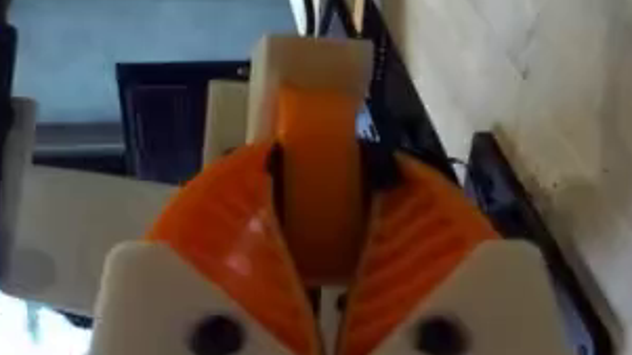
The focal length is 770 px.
Operator: which one is more distant the surface at <190, 297> or the surface at <496, 76>
Tell me briefly.
Robot: I'd go with the surface at <496, 76>.
Operator: which one is more distant the surface at <55, 290> or the surface at <593, 99>
Tell me briefly.
Robot: I'd go with the surface at <593, 99>.
Operator: Please compute the straight-line distance between the surface at <540, 22> and the surface at <55, 290>. I need it in cm. Tell me briefly.
Robot: roughly 30.6 cm
Operator: How far back from the lens is the surface at <549, 24> in cm? Tell me briefly.
Robot: Looks like 43.8 cm.
Operator: How far does the surface at <540, 22> lie from the point of view of this shot in cm? Tell me briefly.
Robot: The depth is 45.1 cm.
Operator: Let me know the depth of the surface at <519, 156>. I need it in cm. Tell me briefly.
Robot: Somewhere near 49.0 cm.
